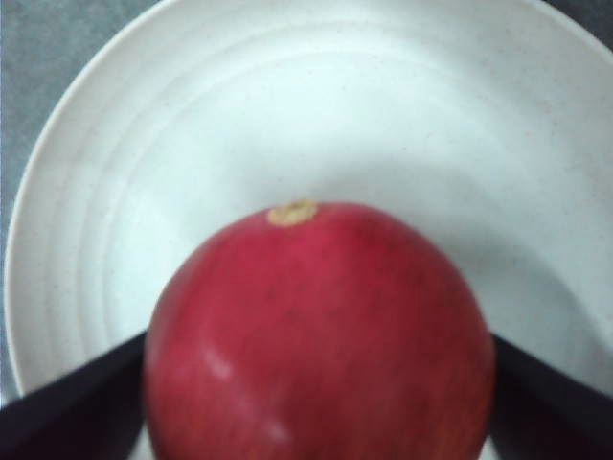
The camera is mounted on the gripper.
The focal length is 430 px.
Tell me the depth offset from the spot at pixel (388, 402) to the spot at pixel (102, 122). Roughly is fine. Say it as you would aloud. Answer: sixty-four millimetres
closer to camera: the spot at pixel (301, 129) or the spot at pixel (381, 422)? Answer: the spot at pixel (381, 422)
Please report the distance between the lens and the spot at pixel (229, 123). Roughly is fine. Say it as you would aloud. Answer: one hundred forty-one millimetres
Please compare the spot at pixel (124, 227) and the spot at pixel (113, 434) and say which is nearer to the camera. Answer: the spot at pixel (113, 434)
